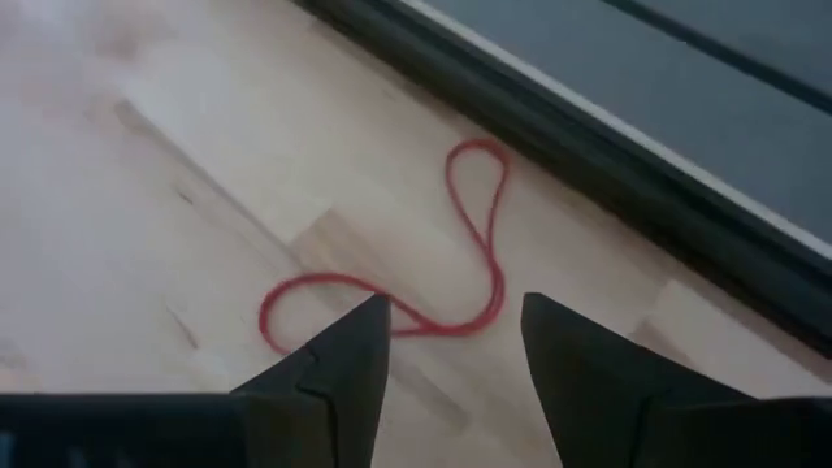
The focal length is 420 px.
can see the black frame rail	Yes.
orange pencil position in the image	Not found.
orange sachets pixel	Not found.
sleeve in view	No.
